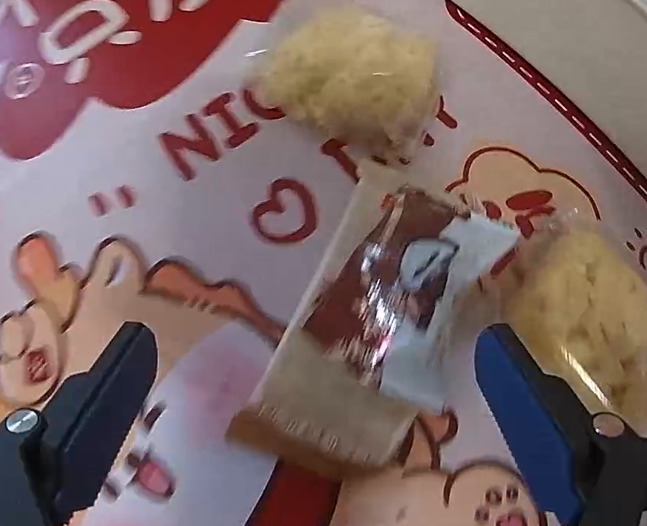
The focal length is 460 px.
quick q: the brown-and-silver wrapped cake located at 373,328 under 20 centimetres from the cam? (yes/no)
Yes
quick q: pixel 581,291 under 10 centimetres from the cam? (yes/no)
No
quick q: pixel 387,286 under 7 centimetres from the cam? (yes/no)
No
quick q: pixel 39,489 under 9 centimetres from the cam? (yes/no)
Yes
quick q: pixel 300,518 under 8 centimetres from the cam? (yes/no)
No
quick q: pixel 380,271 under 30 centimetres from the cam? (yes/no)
Yes
